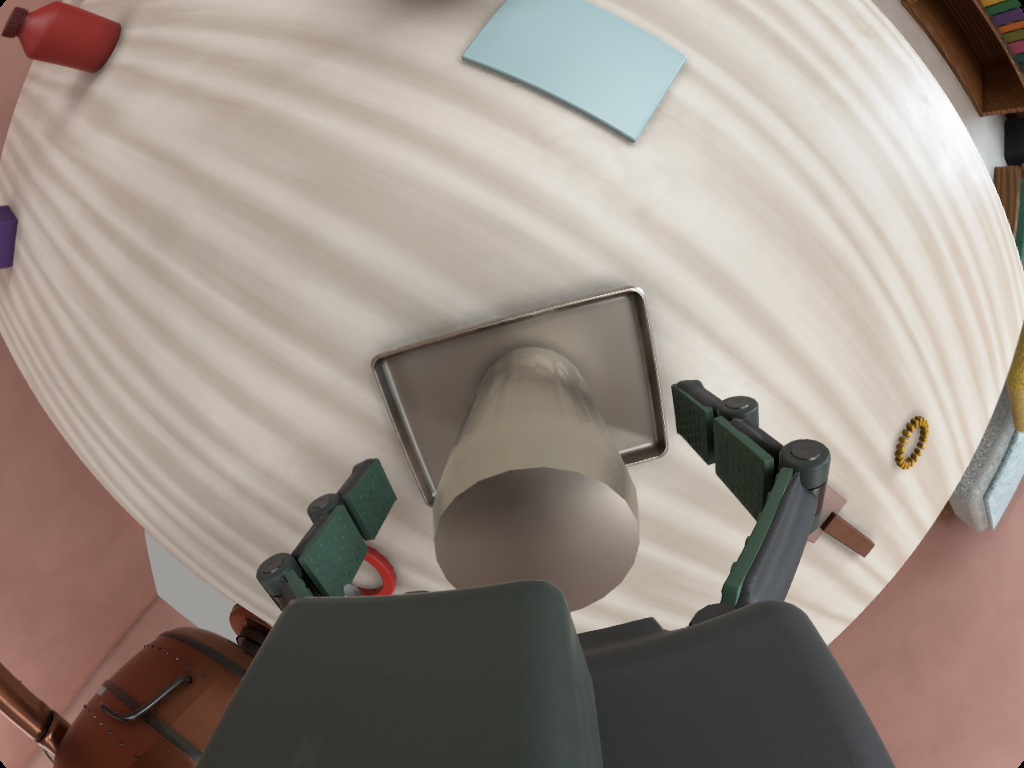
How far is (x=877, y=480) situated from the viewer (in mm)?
277

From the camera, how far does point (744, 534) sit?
294mm

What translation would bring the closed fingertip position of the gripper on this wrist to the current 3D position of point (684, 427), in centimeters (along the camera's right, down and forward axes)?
(6.8, -1.0, -1.7)

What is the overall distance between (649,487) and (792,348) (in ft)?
0.522

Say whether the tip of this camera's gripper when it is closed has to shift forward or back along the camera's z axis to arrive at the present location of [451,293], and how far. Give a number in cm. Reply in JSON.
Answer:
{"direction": "forward", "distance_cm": 7.1}

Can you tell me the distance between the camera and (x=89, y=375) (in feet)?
0.892

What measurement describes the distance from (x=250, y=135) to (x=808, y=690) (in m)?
0.374

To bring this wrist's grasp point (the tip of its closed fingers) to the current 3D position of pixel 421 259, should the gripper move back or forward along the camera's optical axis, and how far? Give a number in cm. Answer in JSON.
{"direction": "forward", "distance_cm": 6.4}

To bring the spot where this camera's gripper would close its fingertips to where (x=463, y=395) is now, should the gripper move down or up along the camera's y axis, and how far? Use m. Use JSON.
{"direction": "up", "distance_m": 0.021}

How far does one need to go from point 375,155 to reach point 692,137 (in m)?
0.214

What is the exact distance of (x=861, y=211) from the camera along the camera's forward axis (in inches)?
7.97

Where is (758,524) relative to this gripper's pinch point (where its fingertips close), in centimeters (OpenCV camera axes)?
(4.9, 0.3, -10.0)

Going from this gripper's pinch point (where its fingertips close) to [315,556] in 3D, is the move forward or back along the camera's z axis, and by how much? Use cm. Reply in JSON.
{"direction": "back", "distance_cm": 6.1}

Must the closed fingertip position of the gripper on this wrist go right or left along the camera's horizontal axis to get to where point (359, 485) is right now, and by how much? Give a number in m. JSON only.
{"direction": "left", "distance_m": 0.071}

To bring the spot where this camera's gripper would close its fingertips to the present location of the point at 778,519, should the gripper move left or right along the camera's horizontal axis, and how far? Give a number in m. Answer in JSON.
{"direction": "right", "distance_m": 0.054}

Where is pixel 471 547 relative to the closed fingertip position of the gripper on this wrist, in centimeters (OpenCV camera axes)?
(-1.9, 2.4, -5.5)

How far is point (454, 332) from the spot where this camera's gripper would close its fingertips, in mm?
95

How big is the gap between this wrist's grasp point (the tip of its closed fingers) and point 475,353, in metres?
0.097

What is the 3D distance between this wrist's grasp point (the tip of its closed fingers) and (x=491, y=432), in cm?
4.5

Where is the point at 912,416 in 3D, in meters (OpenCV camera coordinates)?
(0.439, 0.036, 0.254)
